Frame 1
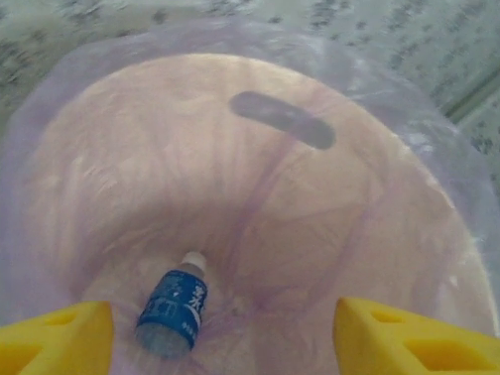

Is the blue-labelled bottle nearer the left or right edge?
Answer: left
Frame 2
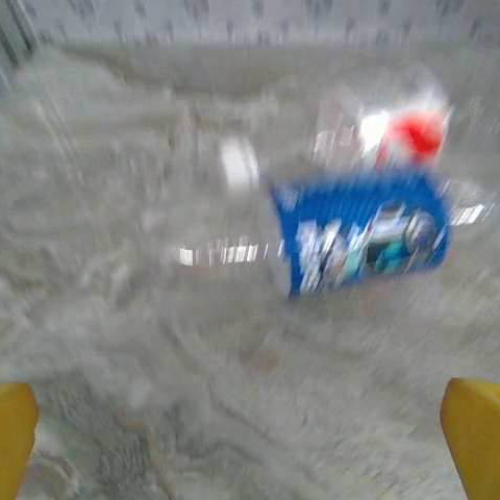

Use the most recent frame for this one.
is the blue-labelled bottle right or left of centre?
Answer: right
